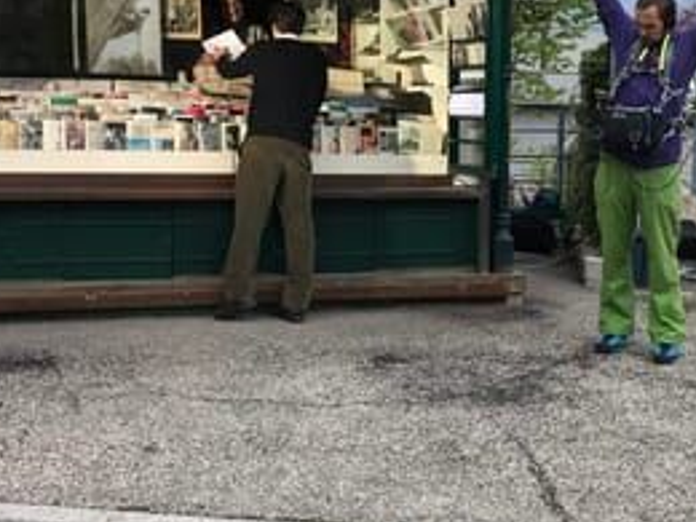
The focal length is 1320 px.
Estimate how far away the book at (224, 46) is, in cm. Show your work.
Edge pixels: (202, 47), (246, 47)
Physical size ≈ 27.4 cm
Size in pixels = 246 − 202 = 44 px
Depth = focal length × physical size / size in pixels = 1320 × 27.4 / 44 = 822.0 cm
